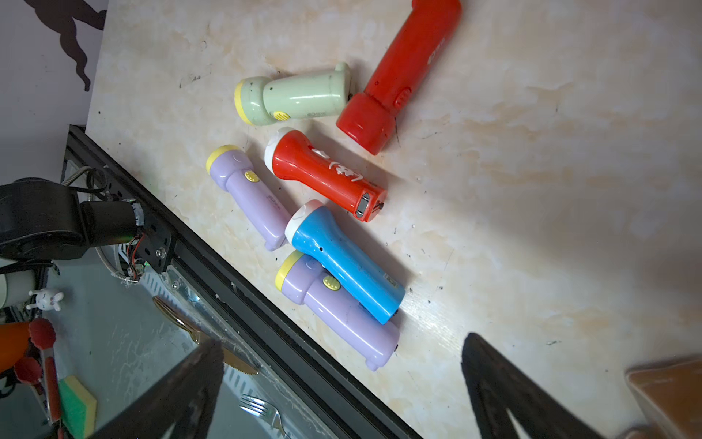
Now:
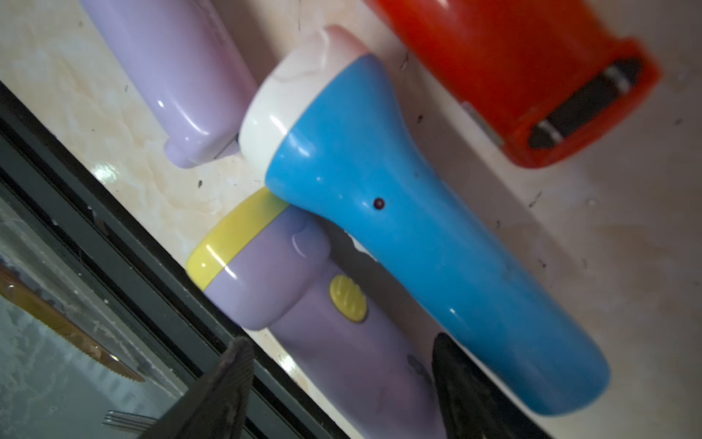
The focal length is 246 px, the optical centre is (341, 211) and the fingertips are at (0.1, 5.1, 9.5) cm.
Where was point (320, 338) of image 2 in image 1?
[322, 298]
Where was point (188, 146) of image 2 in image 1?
[272, 242]
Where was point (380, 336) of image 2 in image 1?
[344, 294]
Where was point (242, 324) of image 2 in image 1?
[294, 302]
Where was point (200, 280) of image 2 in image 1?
[278, 286]
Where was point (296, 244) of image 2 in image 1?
[308, 265]
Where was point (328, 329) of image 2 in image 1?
[324, 294]
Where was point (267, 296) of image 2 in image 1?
[300, 287]
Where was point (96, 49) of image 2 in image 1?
[237, 218]
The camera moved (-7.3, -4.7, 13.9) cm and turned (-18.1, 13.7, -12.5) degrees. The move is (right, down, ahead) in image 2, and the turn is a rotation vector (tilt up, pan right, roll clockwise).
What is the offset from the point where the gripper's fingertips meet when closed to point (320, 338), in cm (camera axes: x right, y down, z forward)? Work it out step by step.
Match in image 1: (322, 298)
Lens distortion: small
Corrected for the turn = (322, 298) rotated by (18.1, -13.7, 12.5) degrees = (253, 207)
Parallax in y = 207 - 338 = -131 px
Pixels from centre = 207 - 211 = -4 px
Depth = (focal length × move down - pixels from centre × move ahead) / parallax = (246 × (-4.7) - (-4) × 13.9) / (-131) = (-1156.2 - (-55.6)) / (-131) = -1100.6 / (-131) = 8.4 cm
Right of the camera ≈ -0.7 cm
Down from the camera ≈ 4.0 cm
Offset = (right, down, depth) - fingertips = (-0.7, 4.0, 8.4) - (0.1, 5.1, 9.5) = (-0.8, -1.1, -1.1) cm
If I closed now, would that point be between the fingertips? maybe
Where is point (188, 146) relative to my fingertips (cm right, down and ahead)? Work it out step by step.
Match in image 1: (272, 242)
Lens distortion: small
Corrected for the turn = (272, 242) rotated by (18.1, -13.7, 12.5) degrees = (203, 138)
Parallax in x = 203 - 188 = 15 px
Pixels from centre = 203 - 341 = -138 px
Depth = (focal length × move right - pixels from centre × move ahead) / parallax = (246 × (-7.3) - (-138) × 13.9) / 15 = (-1795.8 - (-1918.2)) / 15 = 122.4 / 15 = 8.2 cm
Right of the camera = (x - centre x) × depth / focal length = (188 - 341) × 8.2 / 246 = -5.1 cm
Down from the camera = (y - centre y) × depth / focal length = (146 - 211) × 8.2 / 246 = -2.2 cm
Offset = (right, down, depth) - fingertips = (-5.1, -2.2, 8.2) - (0.1, 5.1, 9.5) = (-5.2, -7.3, -1.3) cm
If I closed now, would that point be between the fingertips? no
